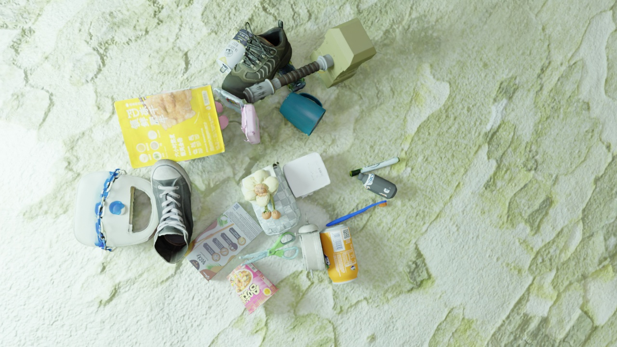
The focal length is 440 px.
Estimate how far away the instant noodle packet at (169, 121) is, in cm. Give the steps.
Edges: (122, 135), (218, 118)
Real span ~ 22.9 cm
Span in pixels = sqrt((218 - 122)**2 + (135 - 118)**2) = 97 px
Depth = focal length * real span / span in pixels = 440 * 22.9 / 97 = 103.9 cm
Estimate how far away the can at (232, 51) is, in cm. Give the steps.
Edges: (252, 32), (220, 71)
Real span ~ 13.2 cm
Span in pixels = sqrt((252 - 220)**2 + (71 - 32)**2) = 50 px
Depth = focal length * real span / span in pixels = 440 * 13.2 / 50 = 116.2 cm
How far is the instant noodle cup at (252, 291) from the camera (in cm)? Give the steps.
Edges: (235, 268), (264, 302)
Real span ~ 11.3 cm
Span in pixels = sqrt((264 - 235)**2 + (302 - 268)**2) = 45 px
Depth = focal length * real span / span in pixels = 440 * 11.3 / 45 = 110.5 cm
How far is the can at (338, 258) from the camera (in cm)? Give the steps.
Edges: (333, 225), (345, 282)
Real span ~ 15.1 cm
Span in pixels = sqrt((345 - 333)**2 + (282 - 225)**2) = 58 px
Depth = focal length * real span / span in pixels = 440 * 15.1 / 58 = 114.6 cm
